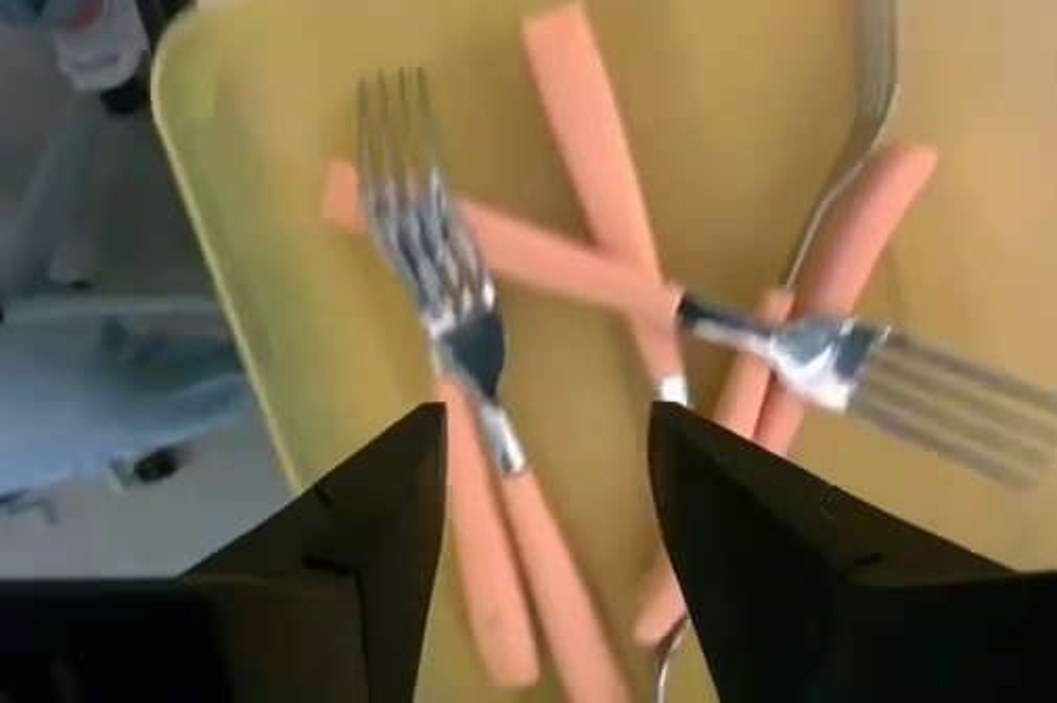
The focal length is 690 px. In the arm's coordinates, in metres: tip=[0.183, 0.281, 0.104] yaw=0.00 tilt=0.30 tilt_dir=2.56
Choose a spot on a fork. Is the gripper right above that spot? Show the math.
Fork: pixel (421, 233)
Going straight down, the gripper lands at: (616, 322)
Offset right in the picture ≈ -0.057 m
Offset up in the picture ≈ 0.026 m
Picture right, in the arm's axes = (cos(yaw), sin(yaw)) = (cos(0.00), sin(0.00)) = (1.000, 0.000)
Picture up, in the arm's axes = (-sin(yaw), cos(yaw)) = (0.000, 1.000)
Move = offset right × picture right + offset up × picture up = -0.057 × (1.000, 0.000) + 0.026 × (0.000, 1.000) = (-0.057, 0.026) m
New position = tip + move = (0.183, 0.281) + (-0.057, 0.026) = (0.126, 0.307) m
Distance to move = √((-0.057)² + 0.026²) = 0.063 m
Lined up (within 0.02 m)? 0.063 ≥ 0.02, so no
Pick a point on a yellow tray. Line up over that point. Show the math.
Yellow tray: pixel (1016, 273)
Going straight down, the gripper lands at: (616, 322)
Offset right in the picture ≈ 0.108 m
Offset up in the picture ≈ 0.018 m
Picture right, in the arm's axes = (cos(yaw), sin(yaw)) = (cos(0.00), sin(0.00)) = (1.000, 0.000)
Picture up, in the arm's axes = (-sin(yaw), cos(yaw)) = (0.000, 1.000)
Move = offset right × picture right + offset up × picture up = 0.108 × (1.000, 0.000) + 0.018 × (0.000, 1.000) = (0.108, 0.018) m
New position = tip + move = (0.183, 0.281) + (0.108, 0.018) = (0.291, 0.299) m
Distance to move = √(0.108² + 0.018²) = 0.109 m
Lined up already (within 0.02 m)? 0.109 ≥ 0.02, so no
